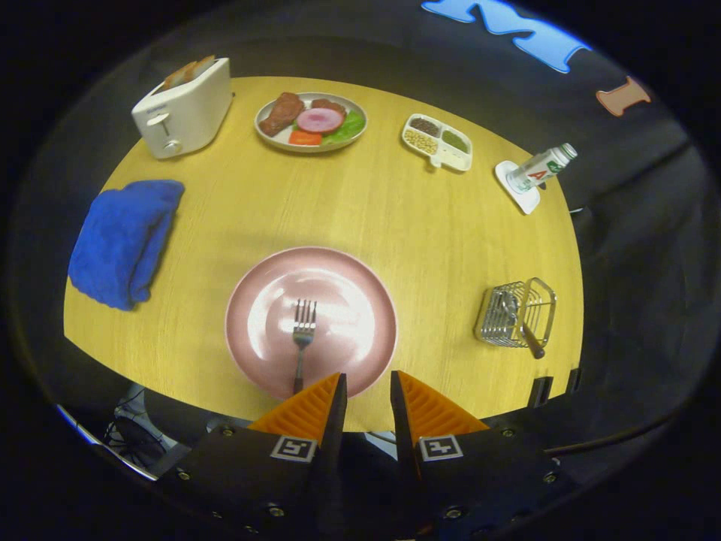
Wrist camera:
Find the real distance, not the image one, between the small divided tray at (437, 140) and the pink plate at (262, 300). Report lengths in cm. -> 47.1 centimetres
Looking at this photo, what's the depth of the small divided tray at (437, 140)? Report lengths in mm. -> 430 millimetres
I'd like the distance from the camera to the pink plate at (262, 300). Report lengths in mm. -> 263 millimetres
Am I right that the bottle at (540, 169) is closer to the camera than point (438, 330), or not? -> nope
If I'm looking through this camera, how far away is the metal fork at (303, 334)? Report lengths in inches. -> 10.5 inches
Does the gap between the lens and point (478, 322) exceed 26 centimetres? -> yep
